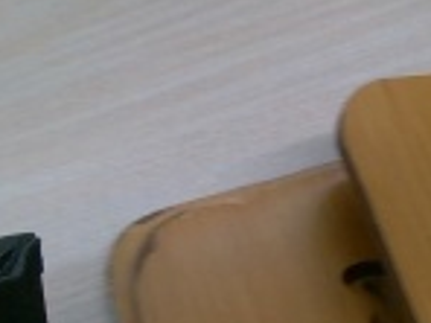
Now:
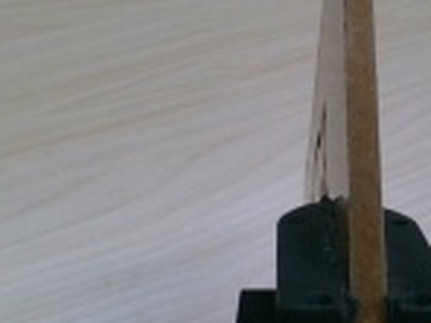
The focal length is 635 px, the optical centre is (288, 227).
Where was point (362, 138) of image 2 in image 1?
moved
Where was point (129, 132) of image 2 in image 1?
out of view
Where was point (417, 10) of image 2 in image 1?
out of view
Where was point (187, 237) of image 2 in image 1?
out of view
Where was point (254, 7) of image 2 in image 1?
out of view
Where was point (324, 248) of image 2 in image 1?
on the gripper
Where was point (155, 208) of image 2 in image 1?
out of view
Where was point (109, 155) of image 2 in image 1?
out of view
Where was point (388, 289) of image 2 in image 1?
on the gripper
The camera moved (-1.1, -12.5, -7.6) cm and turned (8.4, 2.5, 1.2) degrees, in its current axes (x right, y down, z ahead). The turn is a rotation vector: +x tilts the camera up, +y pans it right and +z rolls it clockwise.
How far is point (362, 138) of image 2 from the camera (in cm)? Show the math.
In image 1: it moved, so can't triangulate
Estimated depth ~ 8.7 cm
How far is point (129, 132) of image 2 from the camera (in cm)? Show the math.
In image 1: out of view, so can't triangulate
Estimated depth ~ 32.5 cm
